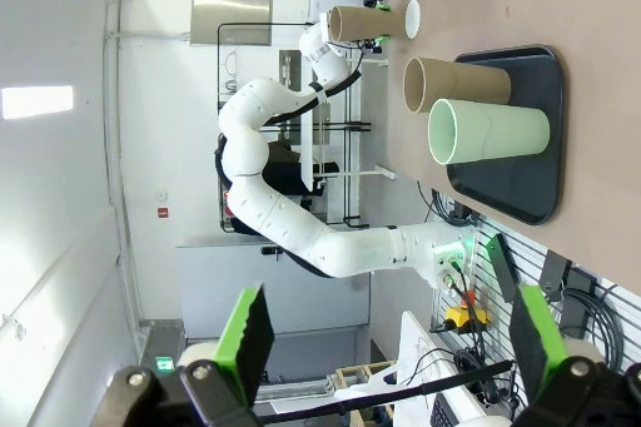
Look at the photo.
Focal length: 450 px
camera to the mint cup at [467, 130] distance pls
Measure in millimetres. Depth: 550mm.
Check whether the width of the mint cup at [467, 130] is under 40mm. no
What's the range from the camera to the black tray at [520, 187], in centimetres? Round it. Looks like 68cm.
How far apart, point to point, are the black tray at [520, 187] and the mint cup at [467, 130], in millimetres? Approximately 192mm.
